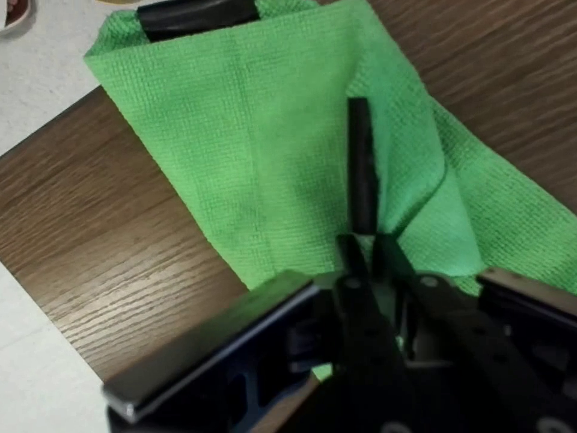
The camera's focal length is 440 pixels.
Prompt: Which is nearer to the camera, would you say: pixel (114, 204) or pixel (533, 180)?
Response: Pixel (533, 180).

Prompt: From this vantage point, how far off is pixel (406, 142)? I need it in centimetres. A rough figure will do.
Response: 17 cm.

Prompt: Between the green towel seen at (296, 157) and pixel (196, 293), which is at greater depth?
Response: Pixel (196, 293).

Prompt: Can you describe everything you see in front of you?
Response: A green cloth lies partly folded on a dark brown wood-grain surface, with black strips on it near the top edge and the middle. My black gripper reaches in from the bottom of the view, close to the cloth. Pale surfaces show at the left side, with parts of other items cut off at the top left.

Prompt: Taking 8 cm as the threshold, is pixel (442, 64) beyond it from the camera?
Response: Yes.

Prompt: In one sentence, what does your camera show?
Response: My camera shows a black gripper at a folded green cloth with black strips, resting on a dark brown surface.

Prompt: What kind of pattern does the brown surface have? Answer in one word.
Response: Woodgrain

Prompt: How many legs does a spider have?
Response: Eight legs

